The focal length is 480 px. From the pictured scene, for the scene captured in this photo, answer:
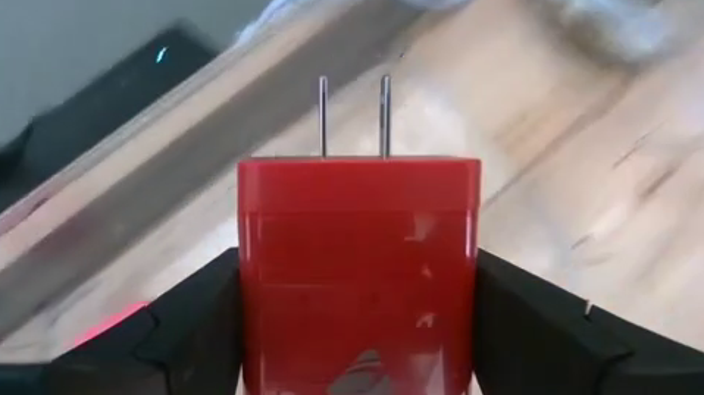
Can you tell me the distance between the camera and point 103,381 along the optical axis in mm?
43

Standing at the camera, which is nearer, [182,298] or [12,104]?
[182,298]

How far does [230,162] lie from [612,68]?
21.6 cm

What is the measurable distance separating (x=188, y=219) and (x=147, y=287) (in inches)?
1.43

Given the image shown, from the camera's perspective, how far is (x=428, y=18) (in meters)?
0.256

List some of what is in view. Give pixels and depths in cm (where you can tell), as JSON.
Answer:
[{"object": "prongs", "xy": [385, 118]}, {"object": "red plug block", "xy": [357, 300], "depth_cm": 9.0}]

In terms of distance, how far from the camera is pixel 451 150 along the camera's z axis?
250mm

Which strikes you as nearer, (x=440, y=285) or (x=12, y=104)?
(x=440, y=285)

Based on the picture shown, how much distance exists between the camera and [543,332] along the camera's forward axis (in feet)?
0.242

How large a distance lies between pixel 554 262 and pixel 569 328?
0.633 ft

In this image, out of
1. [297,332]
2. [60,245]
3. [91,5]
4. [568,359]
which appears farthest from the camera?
[91,5]

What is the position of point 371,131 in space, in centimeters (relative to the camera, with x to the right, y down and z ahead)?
(0.9, -3.4, 24.5)

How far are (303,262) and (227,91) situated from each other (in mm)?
168

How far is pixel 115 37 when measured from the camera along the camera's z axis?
0.236 metres

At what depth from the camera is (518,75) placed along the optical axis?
0.872ft

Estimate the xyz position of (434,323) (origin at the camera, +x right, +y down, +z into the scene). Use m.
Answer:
(0.015, 0.024, 0.091)

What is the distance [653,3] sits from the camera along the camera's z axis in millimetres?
265

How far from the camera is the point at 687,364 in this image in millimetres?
59
